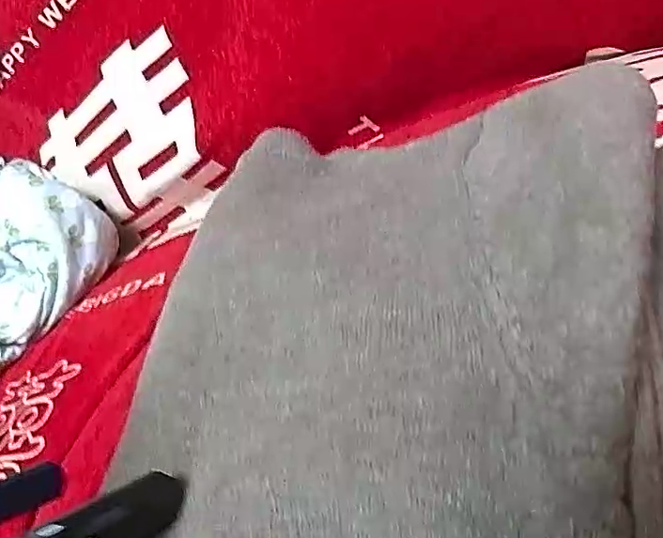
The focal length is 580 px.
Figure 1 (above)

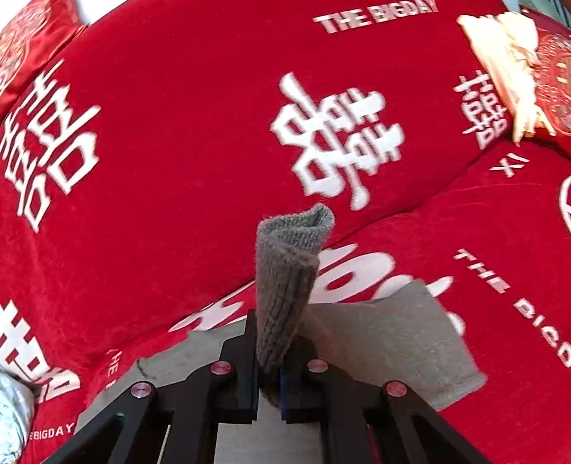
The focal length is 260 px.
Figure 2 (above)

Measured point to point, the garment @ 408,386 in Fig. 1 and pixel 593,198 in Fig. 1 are 8 centimetres apart.
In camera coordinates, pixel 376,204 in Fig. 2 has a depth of 37 centimetres.
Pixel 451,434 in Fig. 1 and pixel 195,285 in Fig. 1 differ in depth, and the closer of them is pixel 451,434 in Fig. 1.
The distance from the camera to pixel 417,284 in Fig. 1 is 18 centimetres.
